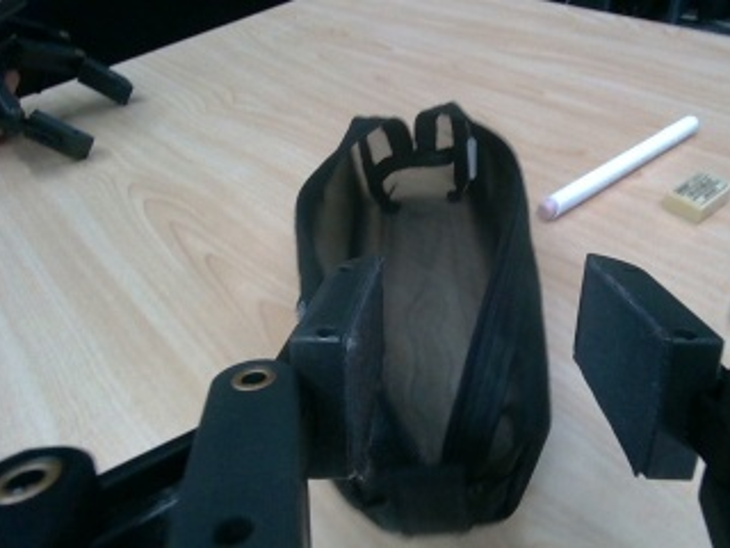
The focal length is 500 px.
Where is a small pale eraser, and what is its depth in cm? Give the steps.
Position in the image: (694, 199)
Endpoints: (674, 213), (723, 181)
Size in the image = sqrt((723 - 674)^2 + (213 - 181)^2) = 59 px
Actual size ≈ 3.5 cm
Distance from the camera = focal length * actual size / size in the image = 500 * 3.5 / 59 = 29.7 cm
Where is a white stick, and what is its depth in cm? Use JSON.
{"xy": [639, 154], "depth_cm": 31.6}
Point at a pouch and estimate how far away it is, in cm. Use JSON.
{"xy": [418, 202], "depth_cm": 31.2}
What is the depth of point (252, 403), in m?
0.06
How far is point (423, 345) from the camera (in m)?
0.23
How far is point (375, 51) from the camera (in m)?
0.50
